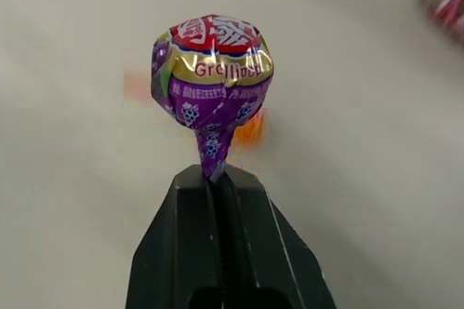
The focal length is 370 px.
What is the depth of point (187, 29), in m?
0.087
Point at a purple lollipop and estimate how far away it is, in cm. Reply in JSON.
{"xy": [213, 77], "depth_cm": 8.0}
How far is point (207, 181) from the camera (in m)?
0.089
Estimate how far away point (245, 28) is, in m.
0.089
